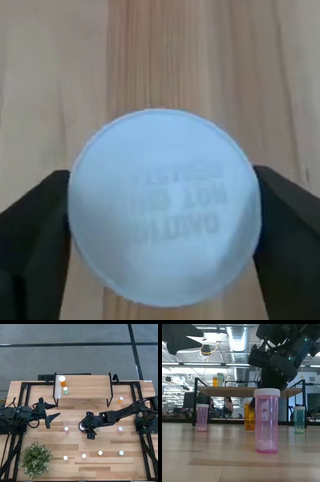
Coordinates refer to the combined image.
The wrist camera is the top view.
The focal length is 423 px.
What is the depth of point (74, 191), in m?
0.098
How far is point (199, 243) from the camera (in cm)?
9.4
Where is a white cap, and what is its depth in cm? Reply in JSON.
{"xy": [78, 211], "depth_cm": 9.7}
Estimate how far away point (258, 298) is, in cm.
15.4
